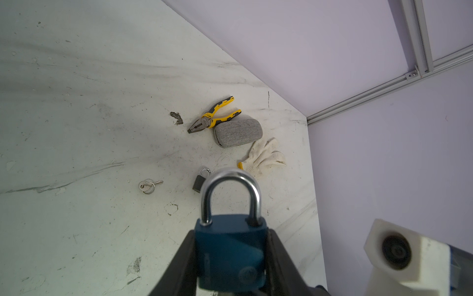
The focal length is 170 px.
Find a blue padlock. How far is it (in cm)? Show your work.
Pixel: (230, 236)
Opposite edges: (195, 228), (266, 231)
Size in the image = sqrt((266 - 195)^2 + (231 - 228)^2) = 71 px
Actual size ≈ 3.6 cm
Distance from the camera = focal length * actual size / size in the image = 170 * 3.6 / 71 = 8.6 cm
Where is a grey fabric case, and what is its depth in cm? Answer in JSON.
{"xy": [234, 133], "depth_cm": 39.9}
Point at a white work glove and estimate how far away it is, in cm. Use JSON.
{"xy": [265, 158], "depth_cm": 49.0}
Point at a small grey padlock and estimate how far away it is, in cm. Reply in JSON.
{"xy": [196, 184], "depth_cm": 33.2}
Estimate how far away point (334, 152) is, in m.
0.70
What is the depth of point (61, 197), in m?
0.22
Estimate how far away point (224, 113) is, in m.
0.44
